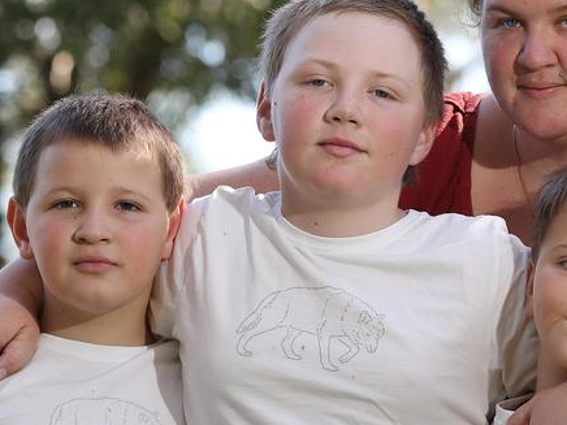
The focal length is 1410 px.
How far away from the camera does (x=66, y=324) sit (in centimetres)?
251

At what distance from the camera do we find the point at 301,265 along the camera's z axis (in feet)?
7.77

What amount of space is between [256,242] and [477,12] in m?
0.65

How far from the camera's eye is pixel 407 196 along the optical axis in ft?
8.80

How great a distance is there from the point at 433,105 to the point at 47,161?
26.8 inches

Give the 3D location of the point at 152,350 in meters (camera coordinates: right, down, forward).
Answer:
(-0.23, 0.24, 2.49)

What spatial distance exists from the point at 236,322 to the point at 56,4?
7.38m

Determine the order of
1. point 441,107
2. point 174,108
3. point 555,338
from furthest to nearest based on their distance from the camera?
point 174,108
point 441,107
point 555,338

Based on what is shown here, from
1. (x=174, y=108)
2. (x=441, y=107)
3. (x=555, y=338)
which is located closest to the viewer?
(x=555, y=338)

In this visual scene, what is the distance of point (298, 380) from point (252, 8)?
308 inches

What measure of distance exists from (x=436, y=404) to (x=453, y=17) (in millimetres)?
9556

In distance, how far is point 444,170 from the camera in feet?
8.96

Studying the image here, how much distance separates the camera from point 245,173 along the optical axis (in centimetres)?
280

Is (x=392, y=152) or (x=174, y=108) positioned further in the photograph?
(x=174, y=108)

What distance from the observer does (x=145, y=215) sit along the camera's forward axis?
243cm

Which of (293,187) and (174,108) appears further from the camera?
(174,108)

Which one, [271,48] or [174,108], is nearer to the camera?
[271,48]

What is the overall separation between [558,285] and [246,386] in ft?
1.73

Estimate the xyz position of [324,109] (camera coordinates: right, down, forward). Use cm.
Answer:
(7, -17, 234)

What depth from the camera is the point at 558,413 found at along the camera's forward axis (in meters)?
2.13

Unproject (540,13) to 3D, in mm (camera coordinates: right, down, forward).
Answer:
(448, -347, 2462)

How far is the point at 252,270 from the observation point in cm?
240

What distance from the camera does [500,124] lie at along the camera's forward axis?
2.80 m
